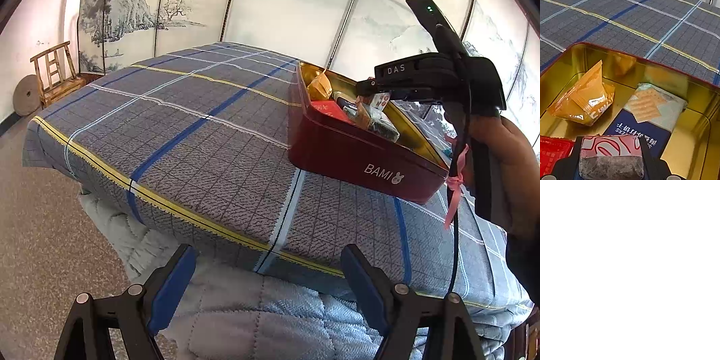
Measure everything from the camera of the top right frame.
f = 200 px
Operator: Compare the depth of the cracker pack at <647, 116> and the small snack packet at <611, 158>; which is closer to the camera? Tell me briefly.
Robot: Should be the small snack packet.
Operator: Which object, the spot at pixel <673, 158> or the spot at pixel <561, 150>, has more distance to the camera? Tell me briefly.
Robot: The spot at pixel <673, 158>, by depth.
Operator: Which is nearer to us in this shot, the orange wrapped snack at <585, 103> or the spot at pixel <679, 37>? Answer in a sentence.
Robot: It looks like the orange wrapped snack at <585, 103> is nearer.
